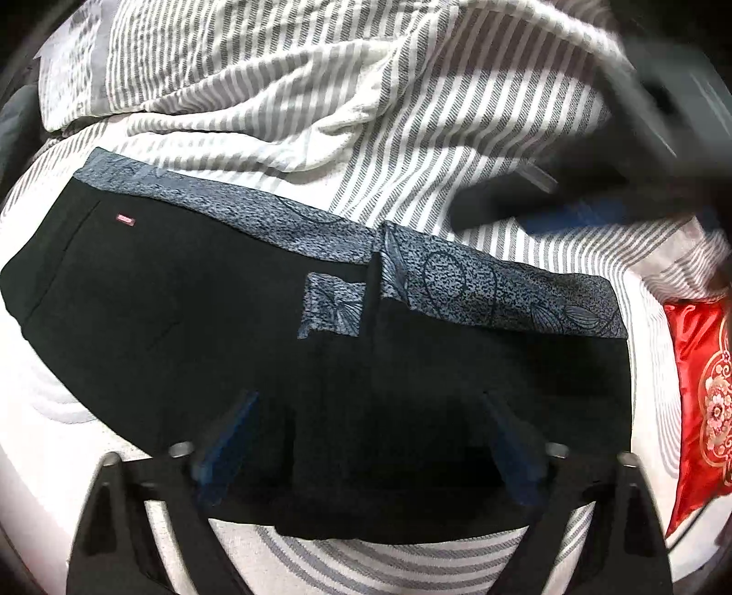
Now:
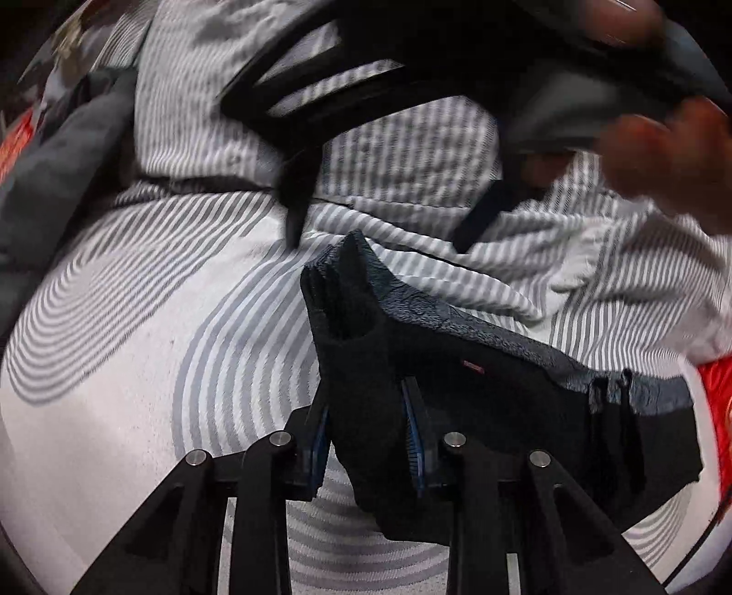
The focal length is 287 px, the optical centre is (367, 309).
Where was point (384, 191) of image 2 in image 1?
[157, 89]
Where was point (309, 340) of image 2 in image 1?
hidden
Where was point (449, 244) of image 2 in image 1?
[205, 114]
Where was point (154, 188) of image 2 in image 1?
[54, 140]
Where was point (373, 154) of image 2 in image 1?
[145, 65]
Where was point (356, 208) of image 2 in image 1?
[147, 111]
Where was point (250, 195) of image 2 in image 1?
[93, 125]
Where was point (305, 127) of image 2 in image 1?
moved
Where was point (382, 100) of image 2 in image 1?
moved
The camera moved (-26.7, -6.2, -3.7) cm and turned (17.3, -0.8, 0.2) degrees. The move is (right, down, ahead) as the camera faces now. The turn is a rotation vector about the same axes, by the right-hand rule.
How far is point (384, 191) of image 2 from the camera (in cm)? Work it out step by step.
In image 1: (157, 89)
Lens distortion: too large to triangulate
Depth by eye: about 30.0 cm
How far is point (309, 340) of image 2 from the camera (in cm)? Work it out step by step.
In image 1: hidden, so can't triangulate
Depth by eye: about 23.0 cm
